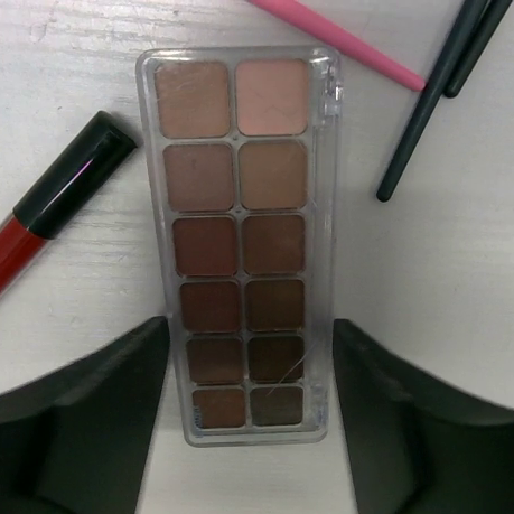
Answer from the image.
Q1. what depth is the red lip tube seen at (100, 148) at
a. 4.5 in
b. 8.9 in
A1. a

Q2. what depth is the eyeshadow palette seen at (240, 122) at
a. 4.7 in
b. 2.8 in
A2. a

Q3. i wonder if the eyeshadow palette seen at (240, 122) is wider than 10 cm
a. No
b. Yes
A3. a

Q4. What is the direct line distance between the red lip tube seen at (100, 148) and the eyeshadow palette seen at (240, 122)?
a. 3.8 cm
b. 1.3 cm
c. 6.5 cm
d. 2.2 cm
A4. a

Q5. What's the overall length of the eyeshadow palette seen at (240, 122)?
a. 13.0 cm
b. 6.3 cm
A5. a

